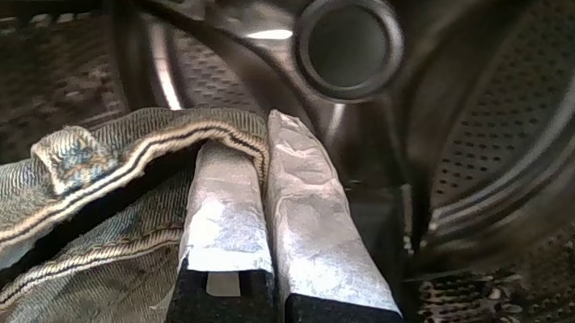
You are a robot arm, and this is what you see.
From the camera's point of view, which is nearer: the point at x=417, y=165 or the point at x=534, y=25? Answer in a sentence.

In the comparison between the point at x=417, y=165 and the point at x=534, y=25, the closer to the camera is the point at x=534, y=25.

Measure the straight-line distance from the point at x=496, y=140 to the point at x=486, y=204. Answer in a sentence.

A straight line from the point at x=496, y=140 to the point at x=486, y=204 would be 6.5 cm long.

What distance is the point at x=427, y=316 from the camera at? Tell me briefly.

The depth at the point at x=427, y=316 is 51.1 cm.

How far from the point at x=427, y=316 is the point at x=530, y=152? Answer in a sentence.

Measured point to point, the point at x=530, y=152 and the point at x=427, y=316 are 18.2 cm apart.

